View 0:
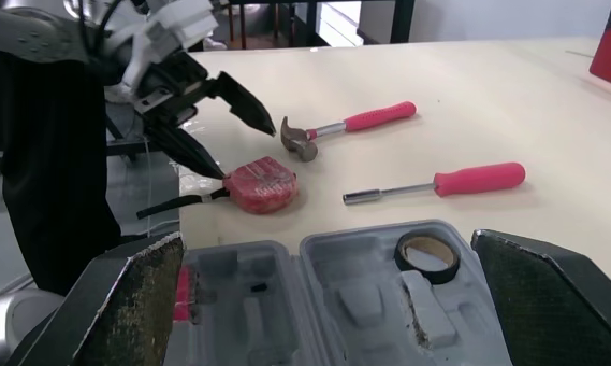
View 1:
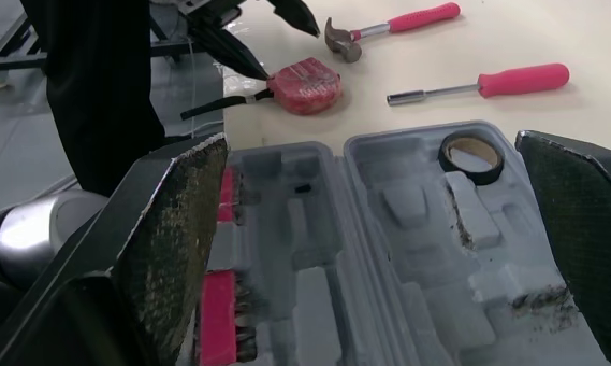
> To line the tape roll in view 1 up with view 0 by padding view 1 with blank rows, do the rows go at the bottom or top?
Top.
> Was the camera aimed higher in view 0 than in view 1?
Yes.
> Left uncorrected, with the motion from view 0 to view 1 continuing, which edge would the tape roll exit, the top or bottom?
Top.
